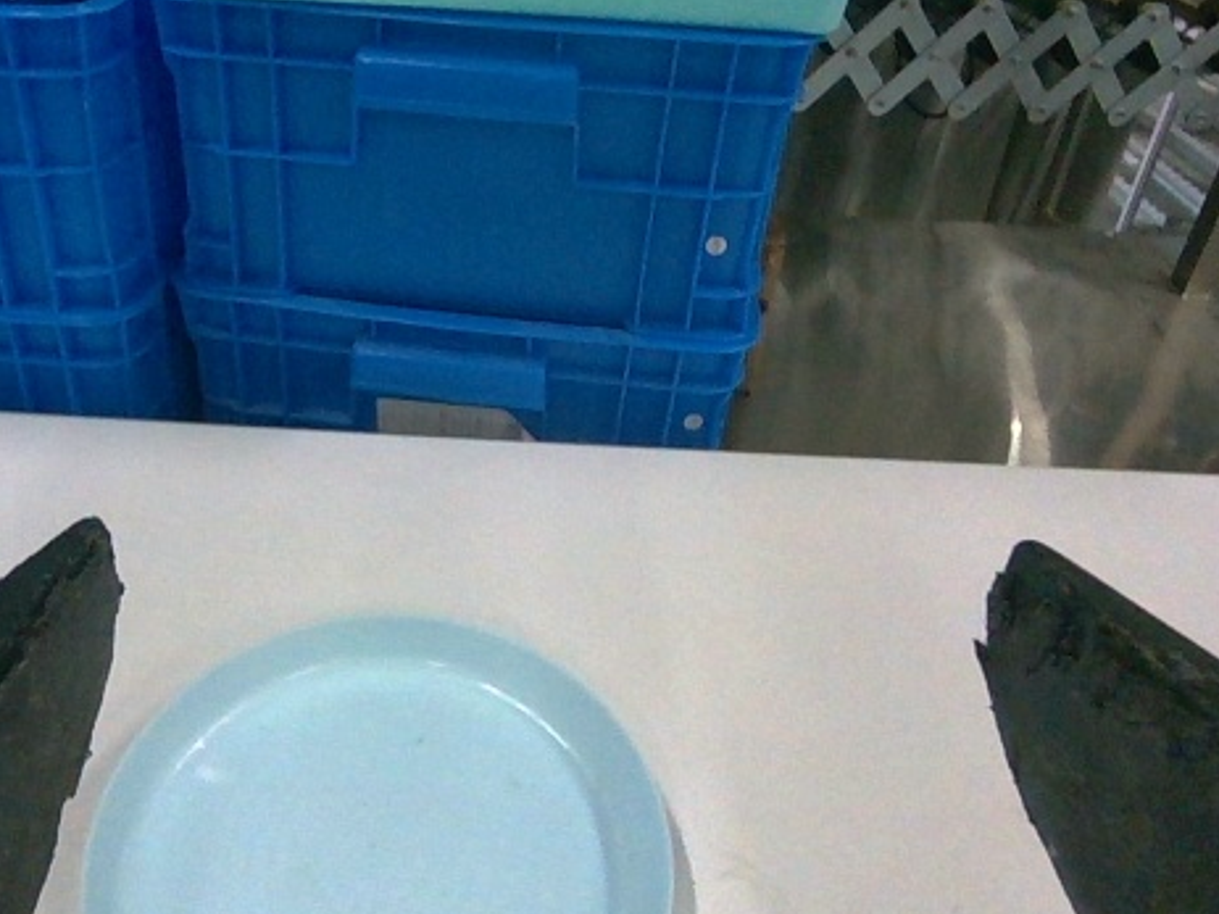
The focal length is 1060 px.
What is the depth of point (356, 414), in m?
0.600
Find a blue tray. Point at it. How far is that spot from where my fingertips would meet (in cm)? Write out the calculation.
Where the fingertips would meet: pixel (548, 563), depth ≈ 10.1 cm
Blue tray: pixel (383, 788), depth ≈ 36.8 cm
Ahead = object depth − fingertip depth = 36.8 − 10.1 = 26.7 cm
Right of the fingertips ≈ -3.4 cm
Down from the fingertips ≈ 13.9 cm
Straight-line distance = √(ahead² + right² + down²) = √(26.7² + (-3.4)² + 13.9²) = 30.3 cm
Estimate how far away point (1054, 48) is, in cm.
140.0
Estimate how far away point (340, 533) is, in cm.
48.6
